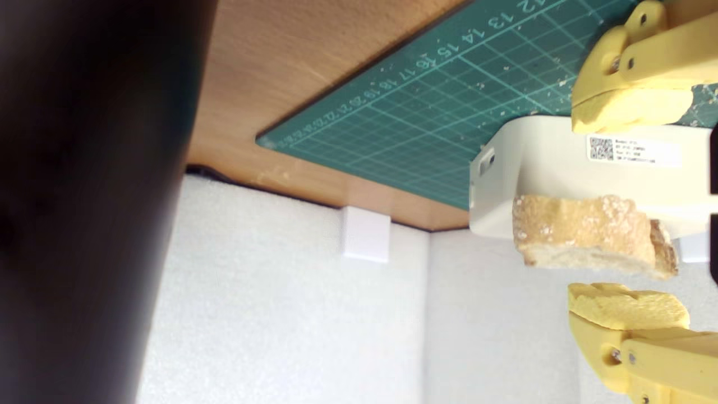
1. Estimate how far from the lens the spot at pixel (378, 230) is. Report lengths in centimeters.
~56.7 centimeters
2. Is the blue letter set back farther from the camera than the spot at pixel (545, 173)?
I don't see a blue letter.
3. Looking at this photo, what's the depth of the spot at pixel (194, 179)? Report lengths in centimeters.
~43.6 centimeters
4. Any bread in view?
yes
